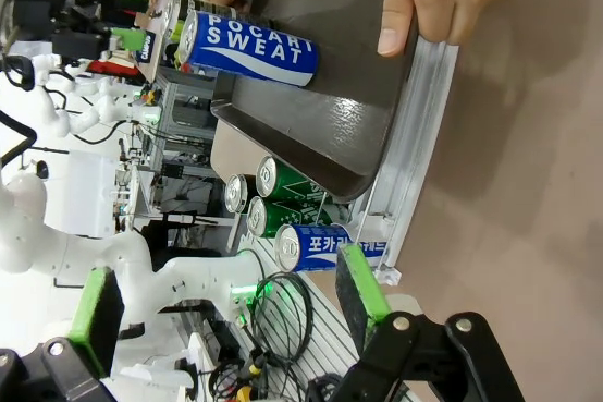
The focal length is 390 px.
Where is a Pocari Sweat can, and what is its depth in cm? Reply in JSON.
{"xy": [249, 48], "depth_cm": 38.7}
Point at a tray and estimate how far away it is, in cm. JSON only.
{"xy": [341, 114], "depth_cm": 38.2}
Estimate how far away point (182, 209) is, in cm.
366.0
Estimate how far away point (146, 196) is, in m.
3.340
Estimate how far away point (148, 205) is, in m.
3.382
